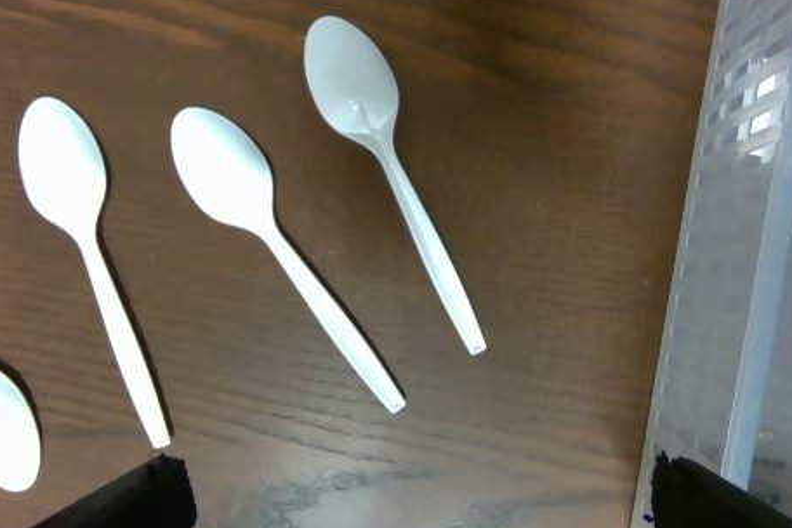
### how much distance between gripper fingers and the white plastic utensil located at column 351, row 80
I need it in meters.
0.207

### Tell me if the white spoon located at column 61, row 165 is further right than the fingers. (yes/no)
no

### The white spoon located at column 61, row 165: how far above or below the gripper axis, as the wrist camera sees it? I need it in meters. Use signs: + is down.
-0.011

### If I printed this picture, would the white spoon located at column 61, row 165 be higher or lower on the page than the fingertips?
higher

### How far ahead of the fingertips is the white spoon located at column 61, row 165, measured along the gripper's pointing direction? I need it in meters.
0.182

